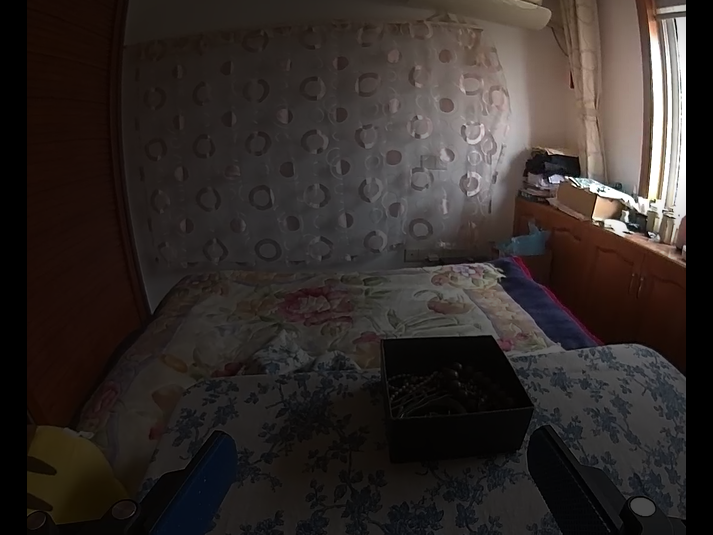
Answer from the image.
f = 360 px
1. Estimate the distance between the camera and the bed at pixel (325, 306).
124 cm
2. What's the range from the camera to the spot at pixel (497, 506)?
23 cm
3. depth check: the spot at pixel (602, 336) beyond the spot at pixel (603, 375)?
Yep
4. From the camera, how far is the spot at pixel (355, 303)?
126 cm
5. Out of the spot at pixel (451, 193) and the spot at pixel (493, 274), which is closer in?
The spot at pixel (493, 274)
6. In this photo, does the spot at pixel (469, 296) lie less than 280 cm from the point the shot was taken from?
Yep
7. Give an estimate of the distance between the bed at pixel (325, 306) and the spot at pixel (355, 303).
10 cm
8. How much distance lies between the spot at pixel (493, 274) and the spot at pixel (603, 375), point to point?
110 cm
